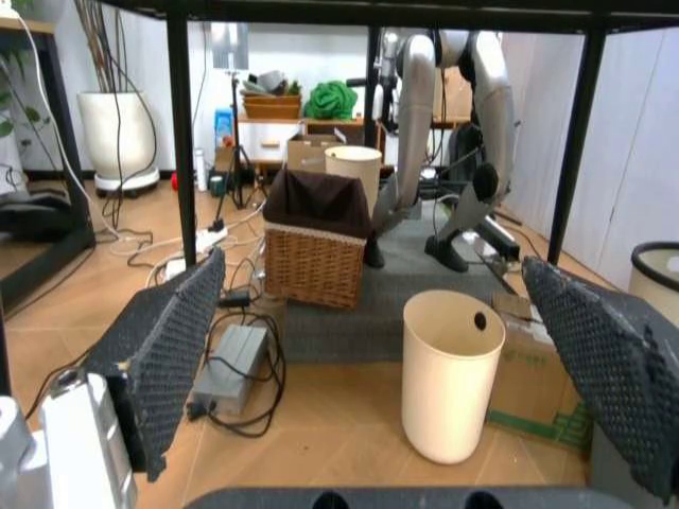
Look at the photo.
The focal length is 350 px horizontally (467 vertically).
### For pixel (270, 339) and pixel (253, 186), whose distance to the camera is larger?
pixel (253, 186)

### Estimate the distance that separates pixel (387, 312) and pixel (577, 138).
67.0 centimetres

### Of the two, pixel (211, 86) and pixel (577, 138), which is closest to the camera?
pixel (577, 138)

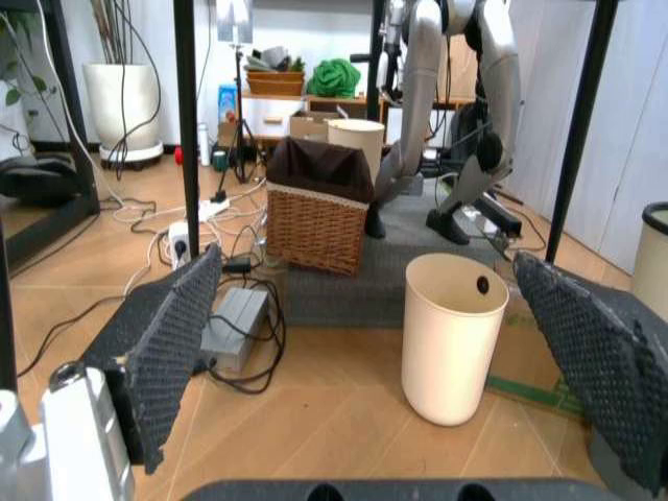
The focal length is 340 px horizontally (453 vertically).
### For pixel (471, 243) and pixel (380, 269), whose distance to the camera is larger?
pixel (471, 243)

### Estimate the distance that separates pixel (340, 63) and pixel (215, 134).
106.1 centimetres

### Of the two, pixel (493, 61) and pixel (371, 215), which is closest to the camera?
pixel (493, 61)

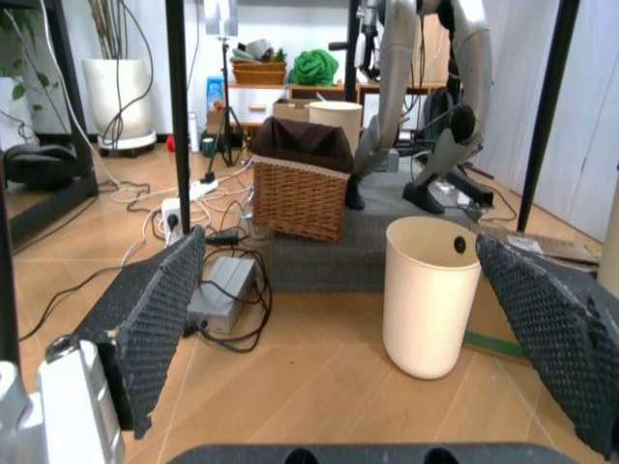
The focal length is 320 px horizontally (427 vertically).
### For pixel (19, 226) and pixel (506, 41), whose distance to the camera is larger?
pixel (506, 41)

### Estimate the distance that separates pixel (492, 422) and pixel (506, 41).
187.2 centimetres

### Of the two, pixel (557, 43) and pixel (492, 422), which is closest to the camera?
pixel (492, 422)

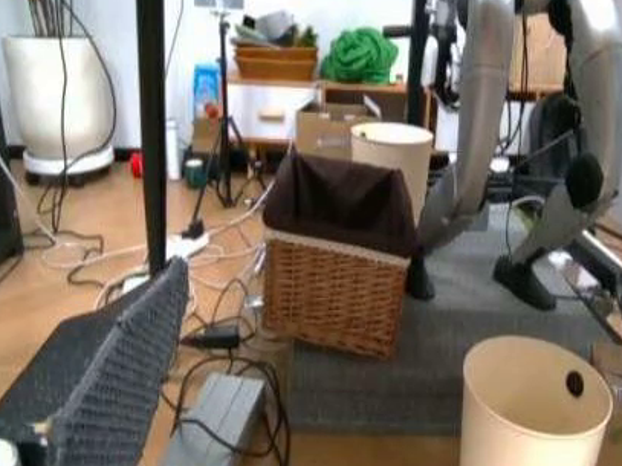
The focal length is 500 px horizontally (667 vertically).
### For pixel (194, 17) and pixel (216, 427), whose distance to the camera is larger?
pixel (194, 17)

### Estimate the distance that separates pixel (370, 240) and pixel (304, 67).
149.7 centimetres

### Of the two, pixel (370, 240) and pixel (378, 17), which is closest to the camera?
pixel (370, 240)

